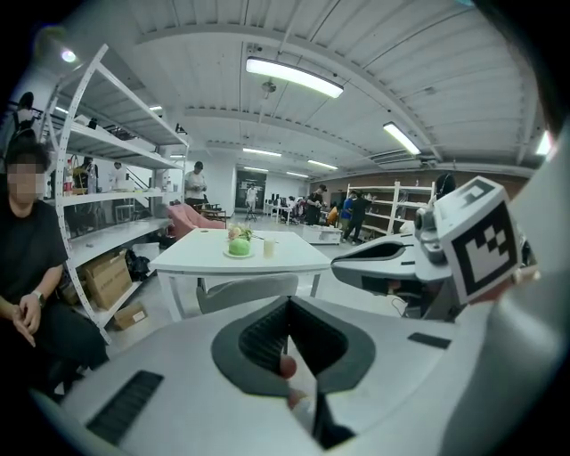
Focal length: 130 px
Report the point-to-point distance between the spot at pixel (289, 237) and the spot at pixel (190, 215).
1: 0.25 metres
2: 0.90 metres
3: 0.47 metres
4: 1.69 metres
4
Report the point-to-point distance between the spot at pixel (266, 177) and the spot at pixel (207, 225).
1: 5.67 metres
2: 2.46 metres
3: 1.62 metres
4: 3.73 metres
4
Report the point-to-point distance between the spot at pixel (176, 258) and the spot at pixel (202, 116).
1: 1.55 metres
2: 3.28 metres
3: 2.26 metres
2
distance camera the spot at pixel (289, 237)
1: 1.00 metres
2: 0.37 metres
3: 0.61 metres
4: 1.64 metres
1
